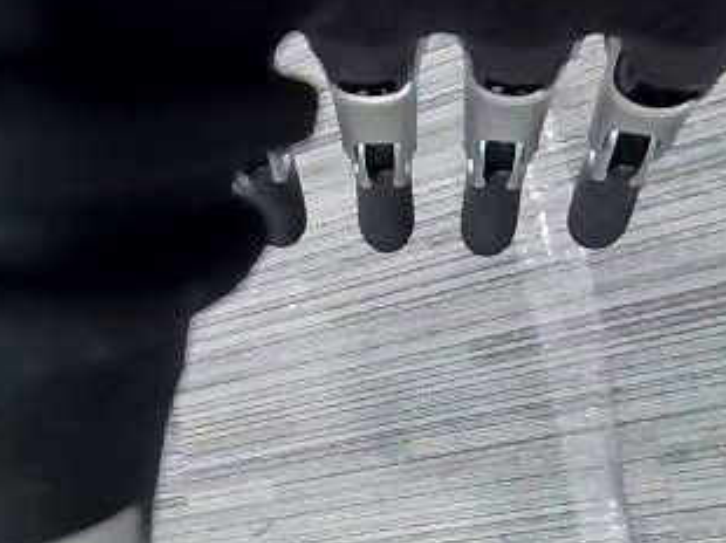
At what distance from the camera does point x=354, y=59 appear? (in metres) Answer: Along the camera's viewing axis, point x=354, y=59 is 0.119 metres out.
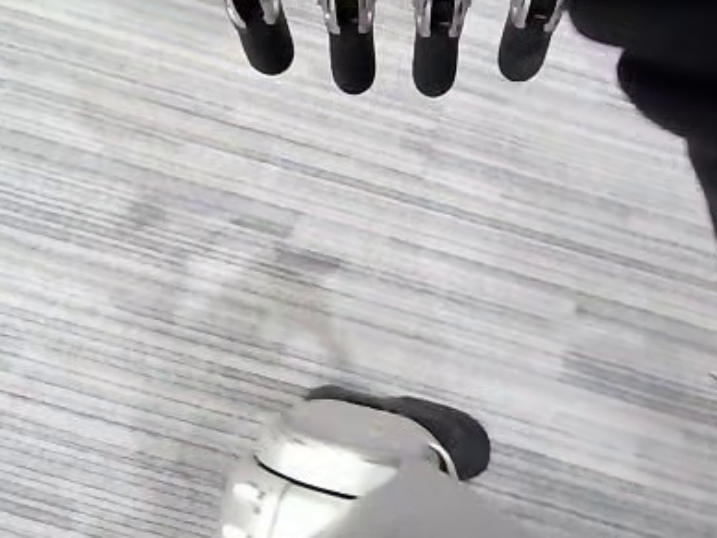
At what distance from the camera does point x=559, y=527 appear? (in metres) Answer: Along the camera's viewing axis, point x=559, y=527 is 0.562 metres out.
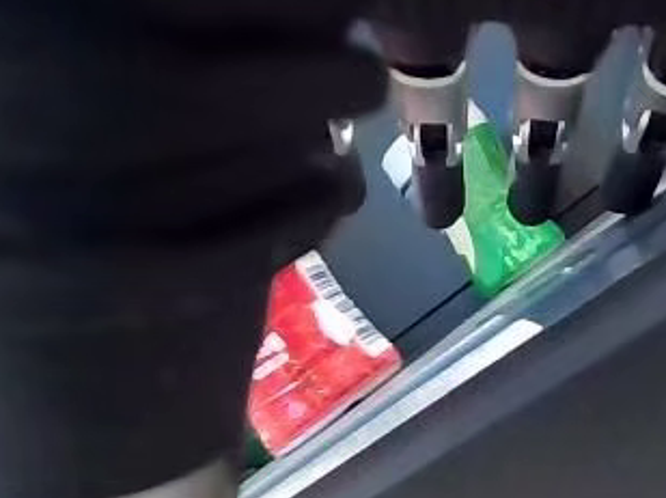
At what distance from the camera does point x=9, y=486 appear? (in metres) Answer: Along the camera's viewing axis, point x=9, y=486 is 0.066 metres out.
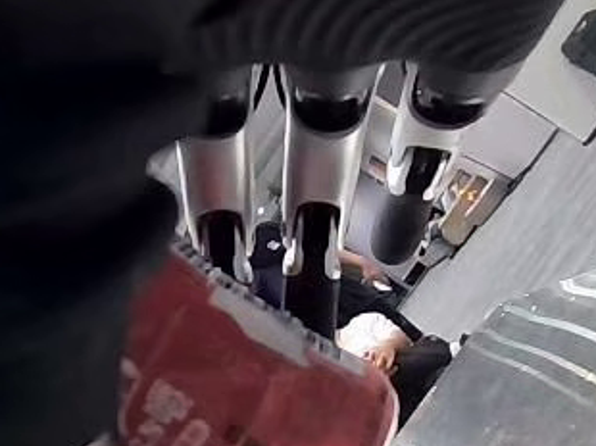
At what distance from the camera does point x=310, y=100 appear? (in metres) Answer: Along the camera's viewing axis, point x=310, y=100 is 0.138 metres out.
